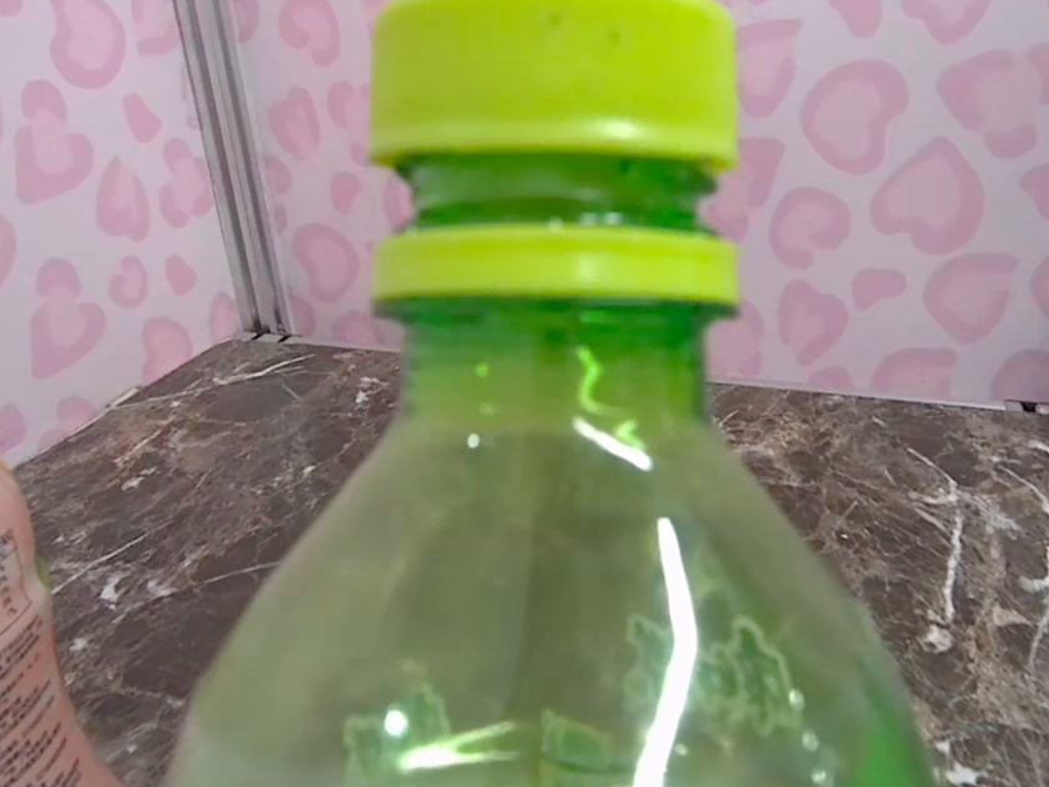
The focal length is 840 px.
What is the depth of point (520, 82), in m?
0.060
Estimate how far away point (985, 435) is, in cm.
50.9
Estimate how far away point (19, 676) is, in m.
0.226
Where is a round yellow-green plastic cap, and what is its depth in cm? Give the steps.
Location: (575, 60)
Edges: (374, 62), (733, 68)
Apparent span = √((733 - 374)² + (68 - 62)²) = 359 px
Physical span ≈ 2.8 cm
Distance = focal length · physical span / apparent span = 840 · 2.8 / 359 = 6.6 cm
